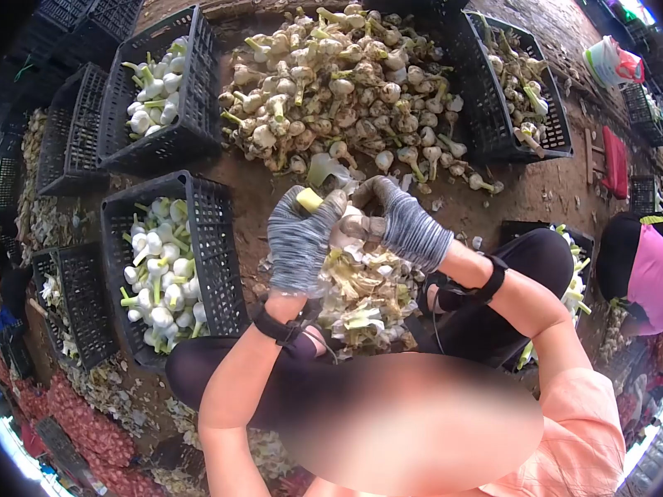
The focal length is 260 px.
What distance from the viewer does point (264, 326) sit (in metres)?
0.265

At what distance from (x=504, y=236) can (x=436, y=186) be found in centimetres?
31.5

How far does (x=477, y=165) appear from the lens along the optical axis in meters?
0.675

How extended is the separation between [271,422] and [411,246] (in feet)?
2.563

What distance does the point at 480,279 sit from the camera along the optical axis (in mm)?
253

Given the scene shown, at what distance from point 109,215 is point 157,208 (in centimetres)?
14.3

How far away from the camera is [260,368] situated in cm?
26.9

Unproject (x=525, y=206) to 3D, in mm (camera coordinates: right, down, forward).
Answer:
(705, -158, 723)

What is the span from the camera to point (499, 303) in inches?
10.39

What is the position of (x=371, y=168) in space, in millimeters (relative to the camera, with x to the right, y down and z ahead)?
(109, -220, 670)

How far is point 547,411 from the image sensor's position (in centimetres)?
14.7

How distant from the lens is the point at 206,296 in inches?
18.71

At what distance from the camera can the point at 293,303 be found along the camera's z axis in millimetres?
267

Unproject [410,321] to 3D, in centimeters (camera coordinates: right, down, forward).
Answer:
(18.5, 17.3, 56.4)

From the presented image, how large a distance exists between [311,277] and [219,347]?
181mm

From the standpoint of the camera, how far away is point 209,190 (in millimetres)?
547

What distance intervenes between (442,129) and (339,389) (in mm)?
871
